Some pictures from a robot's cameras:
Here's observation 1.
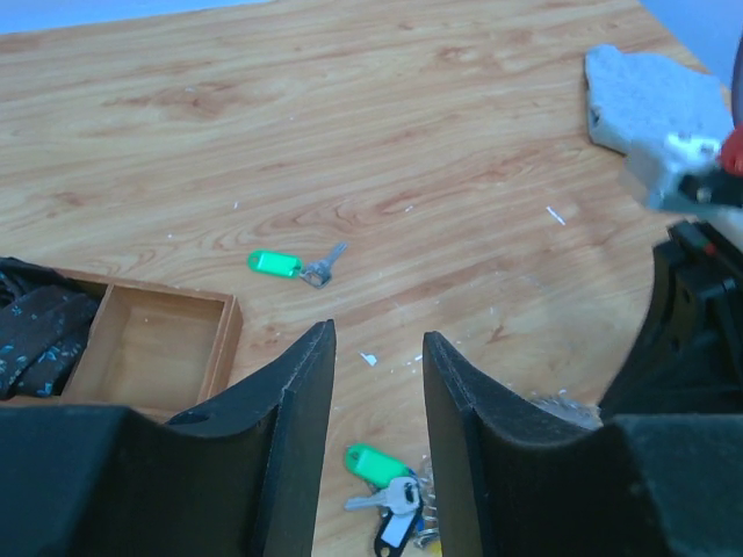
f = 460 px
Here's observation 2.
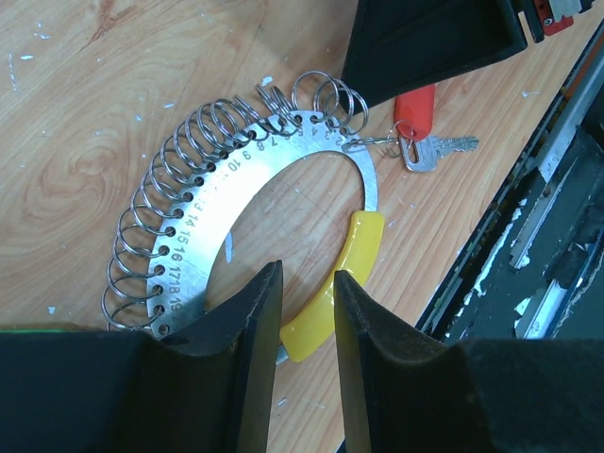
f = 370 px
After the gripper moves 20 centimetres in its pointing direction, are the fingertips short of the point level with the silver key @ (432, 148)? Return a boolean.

false

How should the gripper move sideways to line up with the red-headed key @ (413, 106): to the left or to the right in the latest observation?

right

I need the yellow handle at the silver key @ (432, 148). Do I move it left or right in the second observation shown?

right

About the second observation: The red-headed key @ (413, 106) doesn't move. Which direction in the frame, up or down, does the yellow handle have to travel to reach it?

up

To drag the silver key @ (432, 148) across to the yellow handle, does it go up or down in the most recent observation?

down

